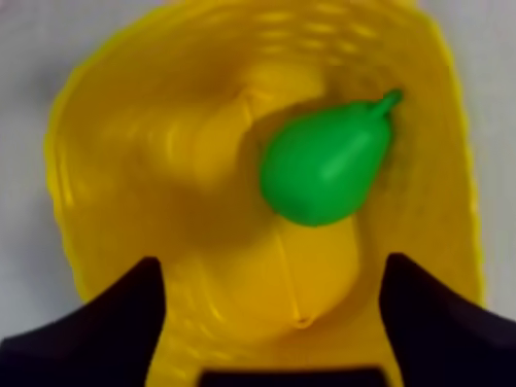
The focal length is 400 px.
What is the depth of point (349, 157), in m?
0.191
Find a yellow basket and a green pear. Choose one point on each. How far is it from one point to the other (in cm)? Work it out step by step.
Yellow basket: pixel (437, 154), depth ~ 17.5 cm
Green pear: pixel (325, 165), depth ~ 19.1 cm
Offset in the image plane ~ 5.2 cm
Depth offset = 19.1 - 17.5 = 1.6 cm
Total distance = sqrt(offset in the image plane**2 + depth offset**2) = sqrt(5.2**2 + 1.6**2) = 5.4 cm
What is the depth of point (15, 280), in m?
0.304
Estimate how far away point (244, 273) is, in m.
0.269
